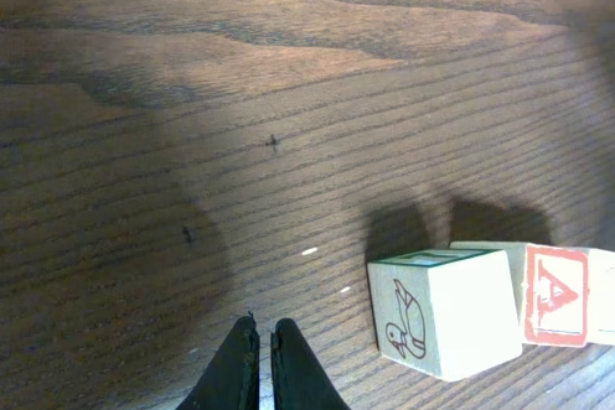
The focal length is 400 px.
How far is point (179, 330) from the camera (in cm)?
11.0
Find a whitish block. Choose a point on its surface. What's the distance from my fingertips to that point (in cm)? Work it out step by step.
Where the fingertips would meet: pixel (261, 339), depth ~ 9.5 cm
Whitish block: pixel (578, 284), depth ~ 12.7 cm
Forward = object depth - fingertip depth = 12.7 - 9.5 = 3.2 cm
Right of the fingertips ~ 10.0 cm
Down from the fingertips ~ -0.6 cm
Total distance = sqrt(forward**2 + right**2 + down**2) = sqrt(3.2**2 + 10.0**2 + (-0.6)**2) = 10.5 cm
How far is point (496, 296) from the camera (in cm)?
11.3
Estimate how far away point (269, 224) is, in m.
0.123
